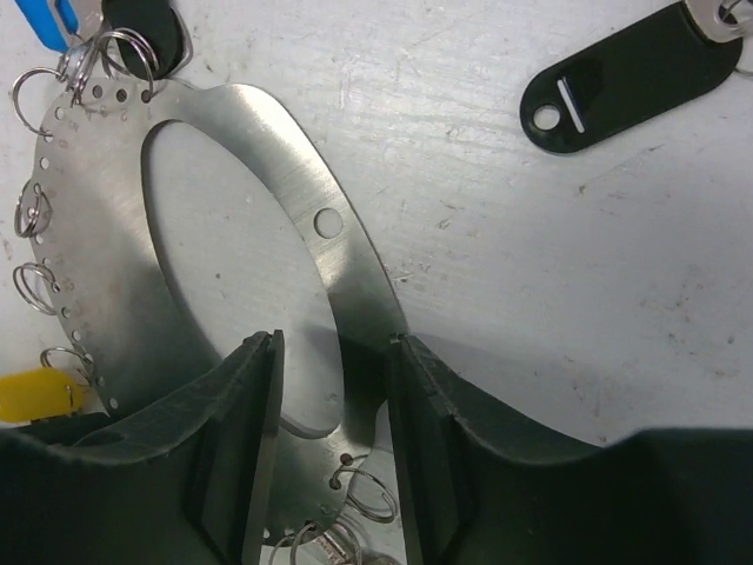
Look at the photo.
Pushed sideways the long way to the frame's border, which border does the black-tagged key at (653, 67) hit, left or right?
left
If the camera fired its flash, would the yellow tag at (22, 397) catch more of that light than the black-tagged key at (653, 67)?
no
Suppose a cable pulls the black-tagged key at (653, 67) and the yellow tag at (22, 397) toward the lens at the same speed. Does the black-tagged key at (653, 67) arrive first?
yes
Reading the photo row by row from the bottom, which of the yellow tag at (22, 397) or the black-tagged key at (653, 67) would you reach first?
the yellow tag
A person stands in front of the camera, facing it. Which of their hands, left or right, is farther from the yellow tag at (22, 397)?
left
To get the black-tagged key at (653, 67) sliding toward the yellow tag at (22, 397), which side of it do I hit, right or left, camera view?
right
